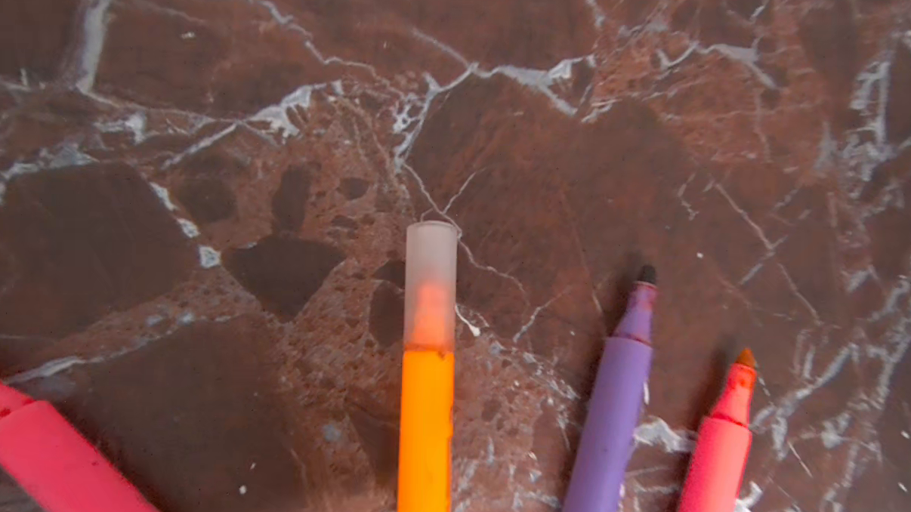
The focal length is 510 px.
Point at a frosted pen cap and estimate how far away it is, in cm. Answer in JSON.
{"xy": [431, 244], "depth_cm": 14.9}
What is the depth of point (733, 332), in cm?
18.4
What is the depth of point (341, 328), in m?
0.152
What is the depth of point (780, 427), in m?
0.185
